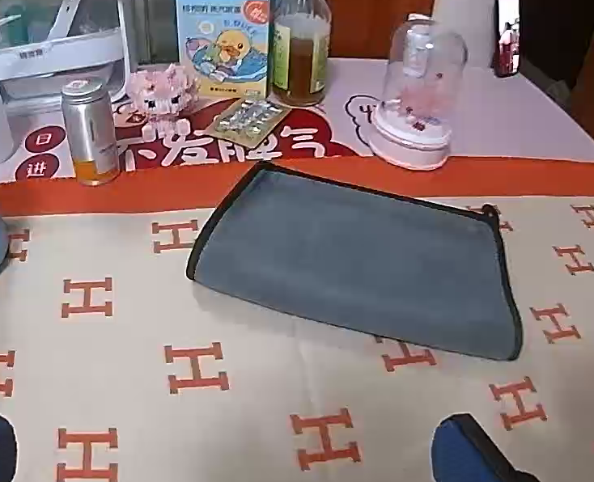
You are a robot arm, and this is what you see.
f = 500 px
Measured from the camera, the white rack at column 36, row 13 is 54 cm away.
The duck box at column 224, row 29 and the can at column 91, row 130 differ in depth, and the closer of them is the can.
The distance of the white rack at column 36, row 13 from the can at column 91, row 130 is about 23 cm.
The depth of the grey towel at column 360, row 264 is 46 cm.
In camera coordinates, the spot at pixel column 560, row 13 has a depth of 250 cm.
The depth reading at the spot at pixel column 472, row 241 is 50 cm.
